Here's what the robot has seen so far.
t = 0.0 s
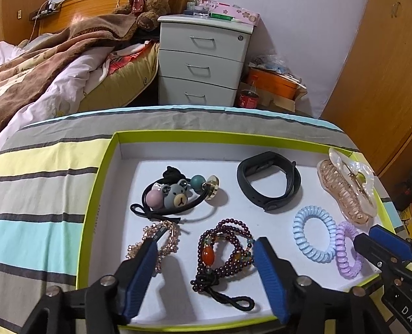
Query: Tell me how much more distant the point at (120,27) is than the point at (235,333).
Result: 63.8 centimetres.
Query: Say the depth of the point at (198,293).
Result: 11.3 centimetres.
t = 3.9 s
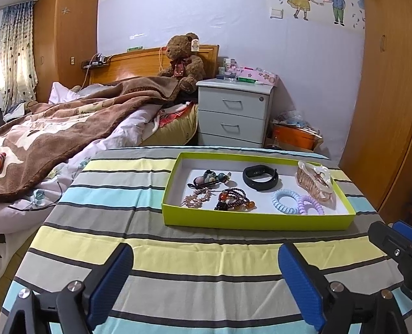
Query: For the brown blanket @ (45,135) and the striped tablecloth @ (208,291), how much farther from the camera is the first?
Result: 45.8 centimetres.
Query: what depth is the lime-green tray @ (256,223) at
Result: 23.7 centimetres.
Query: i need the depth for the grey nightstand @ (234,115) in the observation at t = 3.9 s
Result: 106.8 centimetres.
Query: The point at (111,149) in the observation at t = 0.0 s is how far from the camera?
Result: 15.6 centimetres.
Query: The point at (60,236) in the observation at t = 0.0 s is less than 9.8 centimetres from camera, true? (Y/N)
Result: N.
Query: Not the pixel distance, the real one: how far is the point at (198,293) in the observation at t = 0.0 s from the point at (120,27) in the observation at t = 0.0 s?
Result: 107.7 centimetres.
